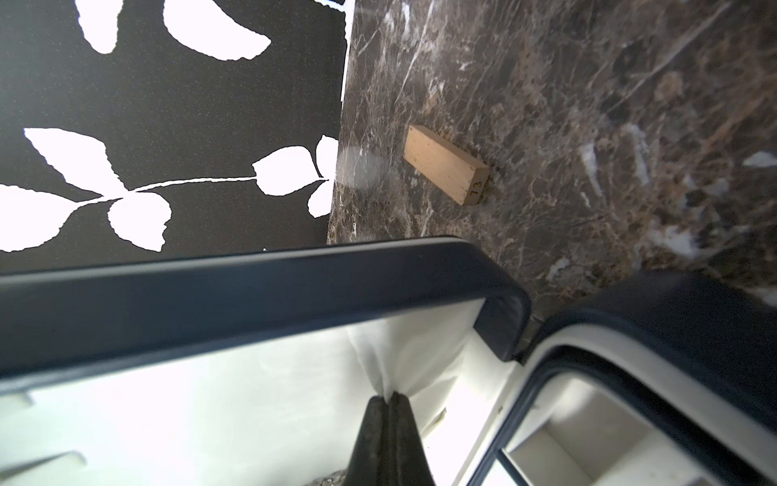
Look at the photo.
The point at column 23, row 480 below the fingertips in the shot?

Yes.

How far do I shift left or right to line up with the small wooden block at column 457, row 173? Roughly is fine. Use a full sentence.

The sideways correction needed to align the end effector with the small wooden block at column 457, row 173 is 0.05 m right.

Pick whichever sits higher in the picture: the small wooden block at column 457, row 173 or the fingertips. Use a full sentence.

The small wooden block at column 457, row 173 is higher in the picture.

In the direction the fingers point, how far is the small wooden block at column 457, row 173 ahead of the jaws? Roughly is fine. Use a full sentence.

In the gripper's forward direction, the gap from the tips to the small wooden block at column 457, row 173 measures 0.11 m.

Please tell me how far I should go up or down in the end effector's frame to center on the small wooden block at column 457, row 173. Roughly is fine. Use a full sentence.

The tool-frame vertical offset from the gripper line to the small wooden block at column 457, row 173 comes out to 0.05 m up.

